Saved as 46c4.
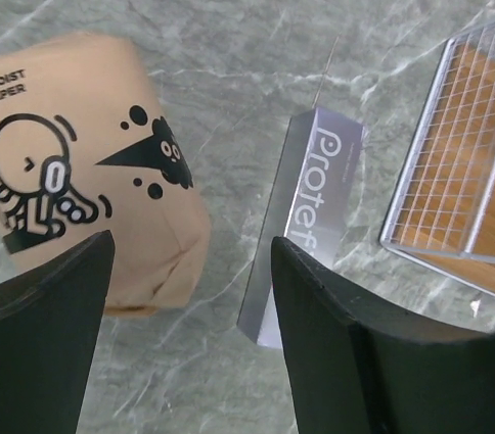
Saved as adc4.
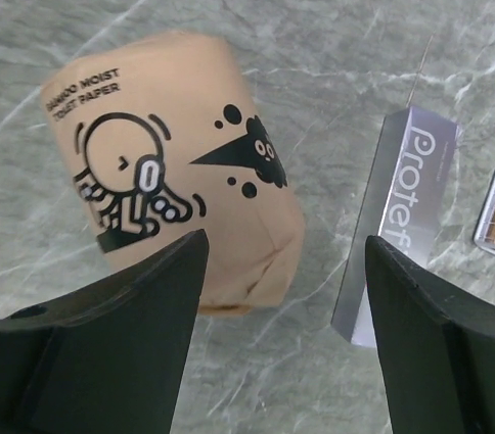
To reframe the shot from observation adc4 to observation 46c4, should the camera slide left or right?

Right

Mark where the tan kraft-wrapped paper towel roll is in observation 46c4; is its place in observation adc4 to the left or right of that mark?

Right

